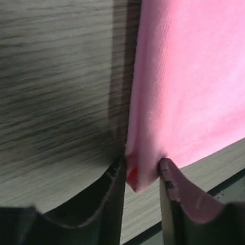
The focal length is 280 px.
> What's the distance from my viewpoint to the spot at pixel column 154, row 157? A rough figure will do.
approximately 14 centimeters
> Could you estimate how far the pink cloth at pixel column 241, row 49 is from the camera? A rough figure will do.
approximately 14 centimeters
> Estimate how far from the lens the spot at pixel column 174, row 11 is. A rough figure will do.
approximately 10 centimeters
